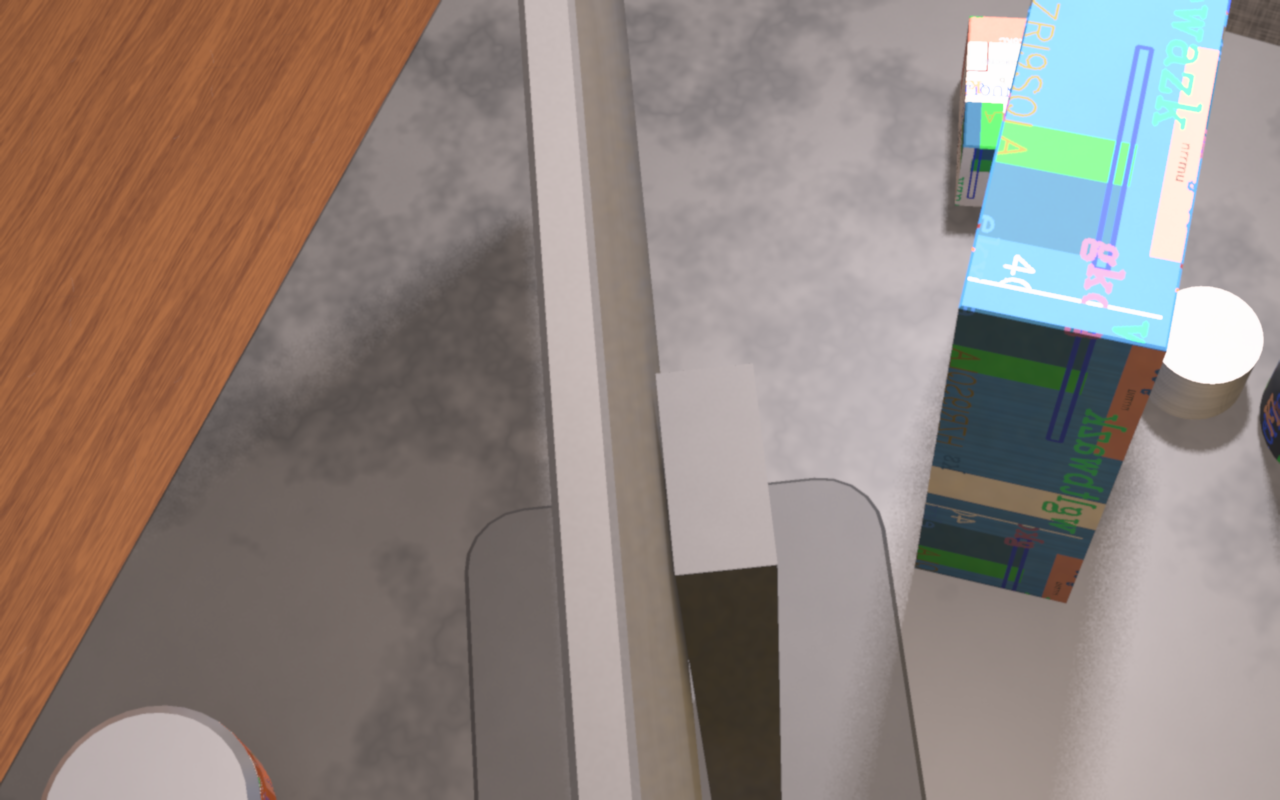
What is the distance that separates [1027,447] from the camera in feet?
2.016

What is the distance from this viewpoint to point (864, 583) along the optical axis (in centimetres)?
72.9

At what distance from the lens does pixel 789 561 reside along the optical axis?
28.95 inches

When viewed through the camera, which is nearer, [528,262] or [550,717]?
[550,717]

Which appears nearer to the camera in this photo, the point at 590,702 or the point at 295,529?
the point at 590,702

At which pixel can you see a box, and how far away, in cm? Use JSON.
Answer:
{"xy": [1069, 285], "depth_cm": 54.4}

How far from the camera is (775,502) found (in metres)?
0.747

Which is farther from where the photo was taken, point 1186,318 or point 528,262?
point 528,262

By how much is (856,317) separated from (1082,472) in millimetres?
190

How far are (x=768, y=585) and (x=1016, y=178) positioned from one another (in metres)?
0.172

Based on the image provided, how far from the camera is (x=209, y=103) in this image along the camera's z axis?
1.763 metres

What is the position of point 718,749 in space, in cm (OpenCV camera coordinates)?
(2.5, 11.2, 59.5)

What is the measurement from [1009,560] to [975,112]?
0.640 feet

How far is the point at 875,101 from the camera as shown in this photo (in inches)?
33.02

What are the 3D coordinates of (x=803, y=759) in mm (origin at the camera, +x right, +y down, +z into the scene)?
(62, 136, 700)

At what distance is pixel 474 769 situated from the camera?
2.327ft

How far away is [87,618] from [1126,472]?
104.1cm

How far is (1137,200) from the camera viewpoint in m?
0.555
